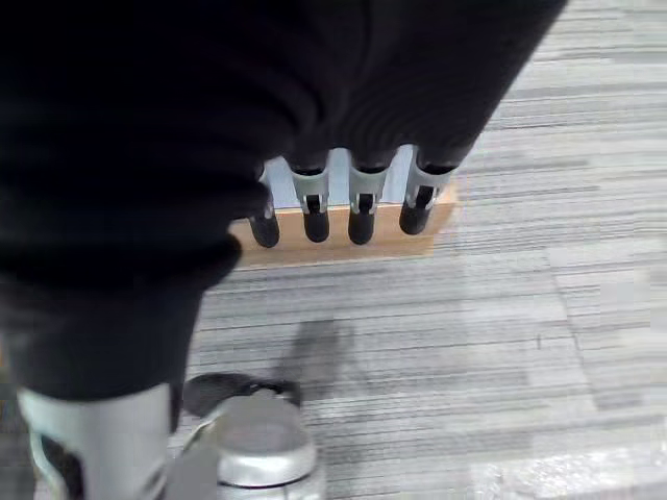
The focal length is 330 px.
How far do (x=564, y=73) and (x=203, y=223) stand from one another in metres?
0.936

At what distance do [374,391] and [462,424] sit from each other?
14.9 centimetres

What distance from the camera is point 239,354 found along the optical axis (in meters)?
0.587

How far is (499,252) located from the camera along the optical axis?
2.106 ft

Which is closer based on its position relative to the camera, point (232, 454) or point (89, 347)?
point (89, 347)

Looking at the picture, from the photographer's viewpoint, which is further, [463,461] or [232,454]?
[463,461]

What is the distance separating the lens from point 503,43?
66mm

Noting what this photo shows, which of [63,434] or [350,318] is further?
[350,318]

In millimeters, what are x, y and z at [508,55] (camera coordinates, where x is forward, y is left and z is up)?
(69, -40, 44)

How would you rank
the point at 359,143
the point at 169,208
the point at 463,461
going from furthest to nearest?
1. the point at 463,461
2. the point at 359,143
3. the point at 169,208

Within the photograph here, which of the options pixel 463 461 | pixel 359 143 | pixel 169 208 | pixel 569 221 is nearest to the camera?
pixel 169 208

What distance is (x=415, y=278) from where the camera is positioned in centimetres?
63.3

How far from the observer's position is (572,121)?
26.63 inches

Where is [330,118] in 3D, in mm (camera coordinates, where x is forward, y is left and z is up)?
(80, -3, 36)

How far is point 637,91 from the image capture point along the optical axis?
0.685 m

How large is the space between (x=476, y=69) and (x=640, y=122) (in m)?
0.895

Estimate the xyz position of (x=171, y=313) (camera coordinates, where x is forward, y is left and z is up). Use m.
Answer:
(0.072, 0.032, -0.010)

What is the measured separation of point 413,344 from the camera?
0.596 metres

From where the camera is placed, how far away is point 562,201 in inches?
26.18

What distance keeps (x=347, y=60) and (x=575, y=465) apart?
704 mm

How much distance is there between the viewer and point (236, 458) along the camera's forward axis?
24.8cm

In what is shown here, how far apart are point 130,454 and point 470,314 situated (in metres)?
0.612
